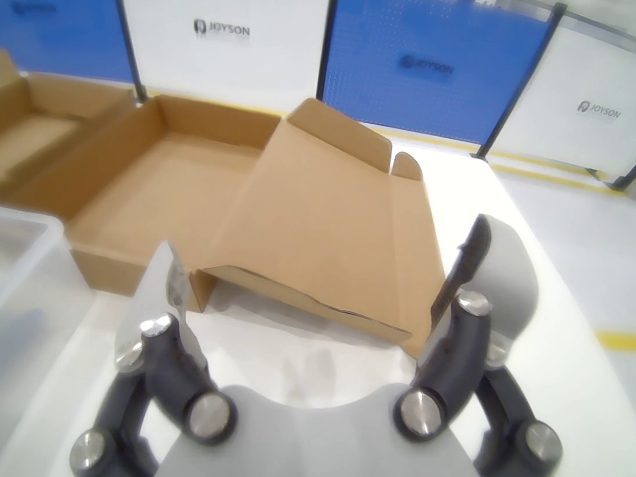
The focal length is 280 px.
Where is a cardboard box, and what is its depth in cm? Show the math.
Location: (295, 209)
Opposite edges: (55, 162), (436, 242)
Size in pixels = sqrt((436 - 55)^2 + (242 - 162)^2) = 389 px
True size ≈ 48.8 cm
Distance = focal length * true size / size in pixels = 280 * 48.8 / 389 = 35.1 cm
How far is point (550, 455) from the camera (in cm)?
6.0
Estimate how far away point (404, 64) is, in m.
2.064
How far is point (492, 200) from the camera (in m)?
0.500
